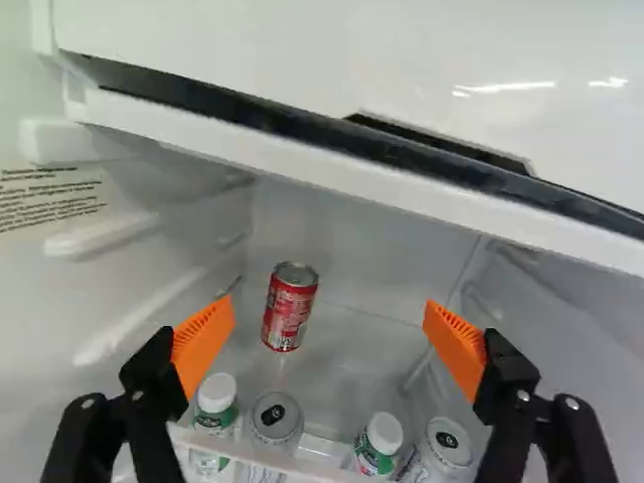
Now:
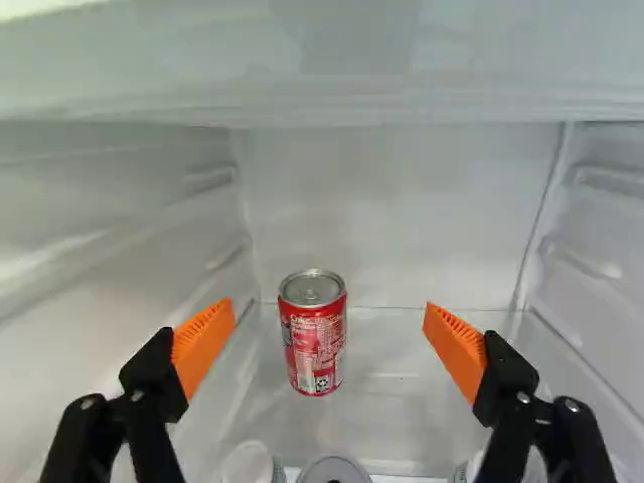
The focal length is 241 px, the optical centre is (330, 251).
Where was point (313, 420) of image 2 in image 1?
[264, 383]
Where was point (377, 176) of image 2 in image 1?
[361, 207]
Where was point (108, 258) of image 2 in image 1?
[176, 221]
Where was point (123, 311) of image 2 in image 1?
[172, 257]
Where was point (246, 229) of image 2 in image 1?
[251, 219]
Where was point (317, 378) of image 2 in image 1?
[283, 337]
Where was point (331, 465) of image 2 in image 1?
[278, 399]
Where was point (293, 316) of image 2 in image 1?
[279, 289]
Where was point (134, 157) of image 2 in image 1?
[205, 160]
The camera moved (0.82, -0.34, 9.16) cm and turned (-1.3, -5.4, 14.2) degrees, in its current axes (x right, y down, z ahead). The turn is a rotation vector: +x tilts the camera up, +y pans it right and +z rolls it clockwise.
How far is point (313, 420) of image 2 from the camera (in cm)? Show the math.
Same point in image 1: (264, 383)
Lens distortion: small
Corrected for the turn = (264, 383) rotated by (1.3, 5.4, -14.2) degrees = (321, 383)
Shift in y = 383 − 420 = -37 px
Pixels from centre = 383 − 251 = 132 px
Depth = (focal length × move down − pixels from centre × move ahead) ÷ shift = (241 × (-0.34) − 132 × 9.16) ÷ (-37) = (-81.94 − 1209.12) ÷ (-37) = -1291.06 ÷ (-37) = 34.9 cm
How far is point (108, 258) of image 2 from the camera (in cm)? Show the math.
Same point in image 1: (176, 221)
Lens distortion: small
Corrected for the turn = (176, 221) rotated by (1.3, 5.4, -14.2) degrees = (203, 251)
Shift in x = 203 − 108 = 95 px
Pixels from centre = 203 − 330 = -127 px
Depth = (focal length × move right − pixels from centre × move ahead) ÷ shift = (241 × 0.82 − (-127) × 9.16) ÷ 95 = (197.62 − (-1163.32)) ÷ 95 = 1360.94 ÷ 95 = 14.3 cm
